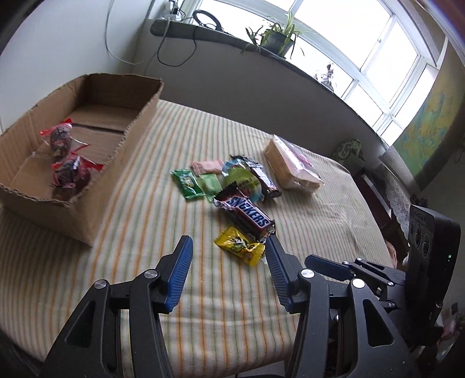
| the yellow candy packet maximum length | 4.9 centimetres |
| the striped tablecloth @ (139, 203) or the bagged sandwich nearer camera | The striped tablecloth |
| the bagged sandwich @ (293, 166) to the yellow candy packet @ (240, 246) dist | 16.7 centimetres |
